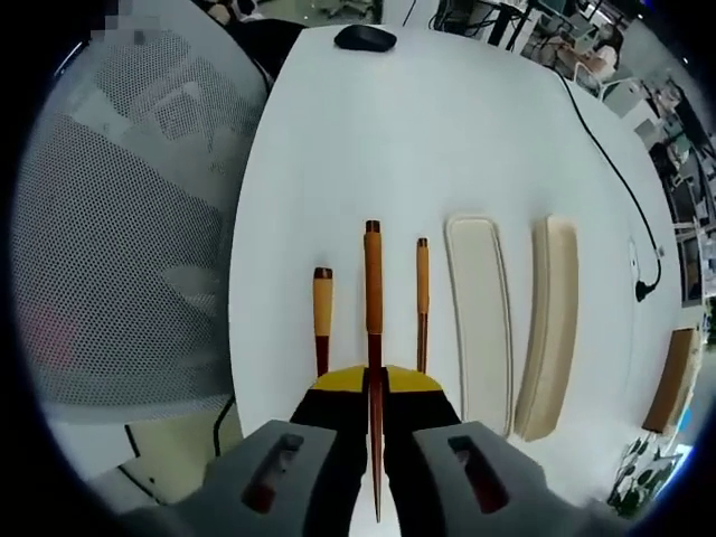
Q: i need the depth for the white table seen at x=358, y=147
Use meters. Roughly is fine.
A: Somewhere near 0.22 m.
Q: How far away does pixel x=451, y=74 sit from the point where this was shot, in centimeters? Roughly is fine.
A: Its depth is about 26 cm.
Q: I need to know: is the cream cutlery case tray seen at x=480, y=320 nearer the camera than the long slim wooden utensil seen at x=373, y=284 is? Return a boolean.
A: False
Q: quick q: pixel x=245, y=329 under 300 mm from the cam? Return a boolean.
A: True
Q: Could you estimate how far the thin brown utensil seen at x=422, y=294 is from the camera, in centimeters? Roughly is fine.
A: Maybe 19 cm.
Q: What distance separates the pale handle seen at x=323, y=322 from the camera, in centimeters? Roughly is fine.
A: Somewhere near 18 cm.
